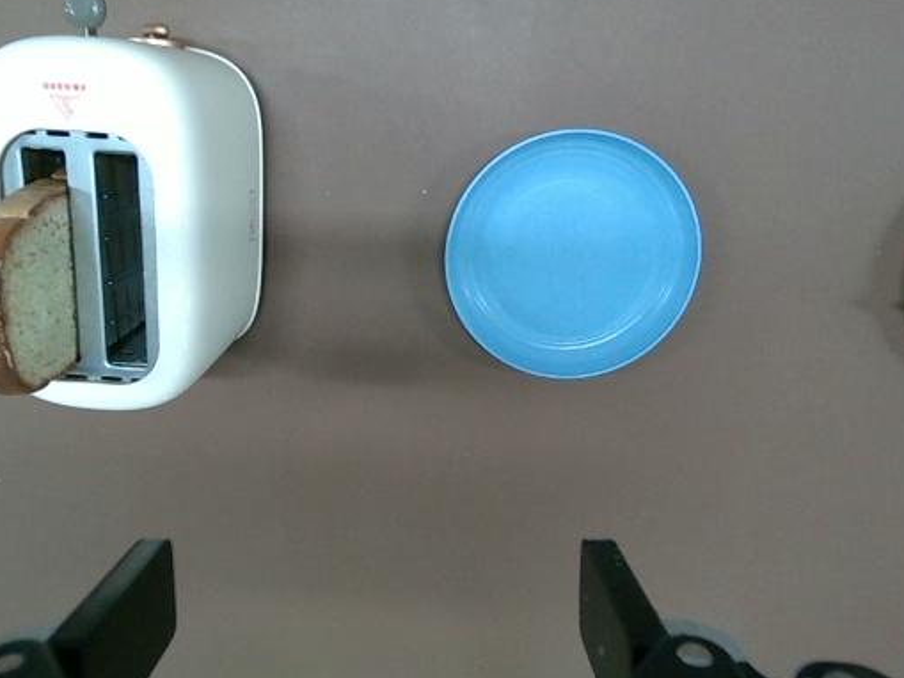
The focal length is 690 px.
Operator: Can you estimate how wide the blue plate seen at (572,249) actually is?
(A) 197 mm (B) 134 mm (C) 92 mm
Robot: A
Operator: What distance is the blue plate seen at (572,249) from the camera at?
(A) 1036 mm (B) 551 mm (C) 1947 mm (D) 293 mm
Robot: B
